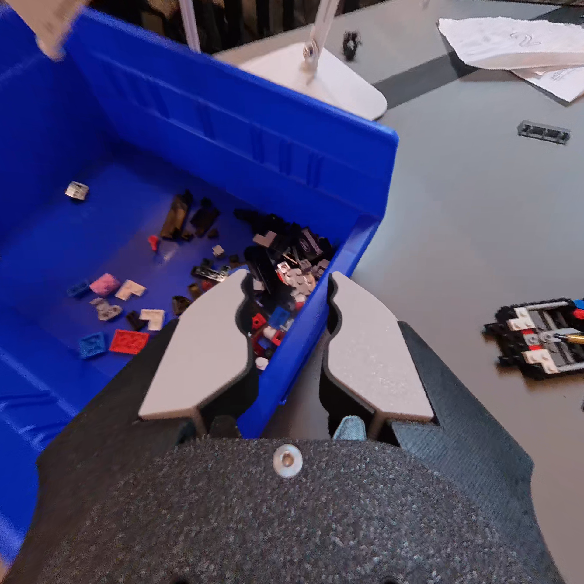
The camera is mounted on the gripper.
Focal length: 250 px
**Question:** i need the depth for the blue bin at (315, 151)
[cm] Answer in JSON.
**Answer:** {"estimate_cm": 15.8}

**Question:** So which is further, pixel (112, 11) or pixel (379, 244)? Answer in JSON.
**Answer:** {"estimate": "pixel (112, 11)"}

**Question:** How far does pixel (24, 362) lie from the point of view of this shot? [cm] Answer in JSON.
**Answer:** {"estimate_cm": 14.0}

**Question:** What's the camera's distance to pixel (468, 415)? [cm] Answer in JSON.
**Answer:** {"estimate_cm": 6.2}

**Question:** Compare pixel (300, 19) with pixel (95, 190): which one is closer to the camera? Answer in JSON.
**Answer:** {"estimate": "pixel (95, 190)"}

